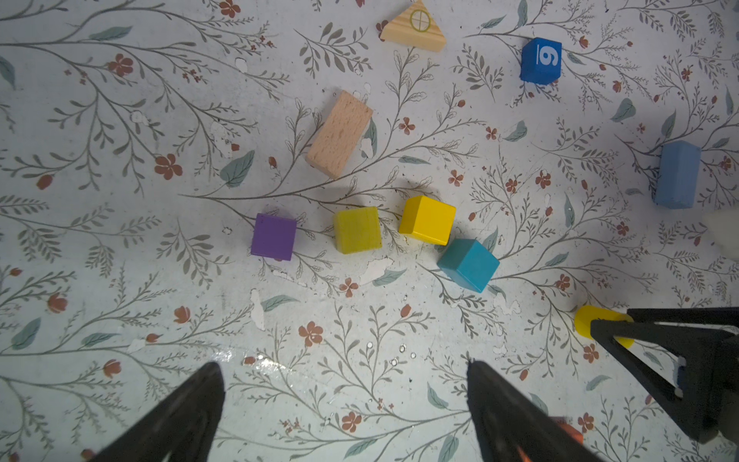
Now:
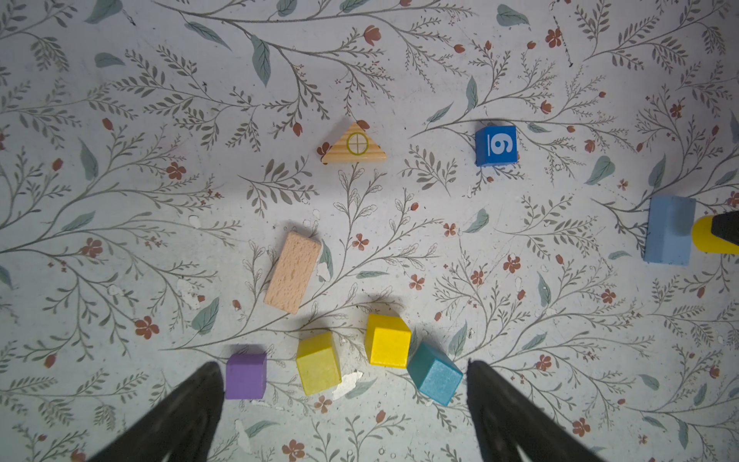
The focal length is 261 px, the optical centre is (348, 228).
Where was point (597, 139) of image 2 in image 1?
[623, 82]
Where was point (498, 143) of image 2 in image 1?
[545, 55]
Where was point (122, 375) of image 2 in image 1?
[129, 215]
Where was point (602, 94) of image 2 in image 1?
[629, 43]
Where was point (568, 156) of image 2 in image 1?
[599, 91]
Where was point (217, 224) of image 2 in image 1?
[264, 73]
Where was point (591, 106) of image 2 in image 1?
[620, 52]
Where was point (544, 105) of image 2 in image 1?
[582, 40]
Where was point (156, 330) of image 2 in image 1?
[179, 172]
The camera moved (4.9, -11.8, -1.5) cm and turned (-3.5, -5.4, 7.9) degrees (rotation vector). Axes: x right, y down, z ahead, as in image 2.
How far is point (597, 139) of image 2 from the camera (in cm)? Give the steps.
Same point in image 1: (623, 82)
Lens distortion: small, but non-square pixels can throw off triangulation
Estimated depth: about 25.0 cm
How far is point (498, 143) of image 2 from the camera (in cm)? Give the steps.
Same point in image 1: (545, 55)
Lens distortion: small, but non-square pixels can throw off triangulation
Estimated depth: about 22.6 cm
